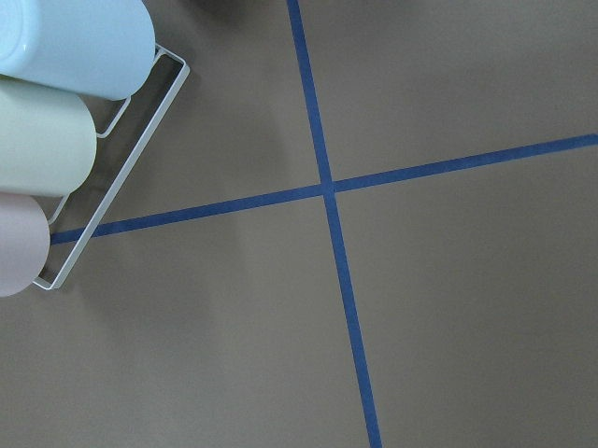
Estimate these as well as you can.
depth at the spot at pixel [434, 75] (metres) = 0.374
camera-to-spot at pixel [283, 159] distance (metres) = 0.374
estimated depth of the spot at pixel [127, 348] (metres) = 0.372
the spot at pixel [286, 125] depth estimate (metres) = 0.375
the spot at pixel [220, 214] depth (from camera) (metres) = 0.374
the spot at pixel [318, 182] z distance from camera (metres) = 0.373
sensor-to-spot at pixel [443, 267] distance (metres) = 0.368
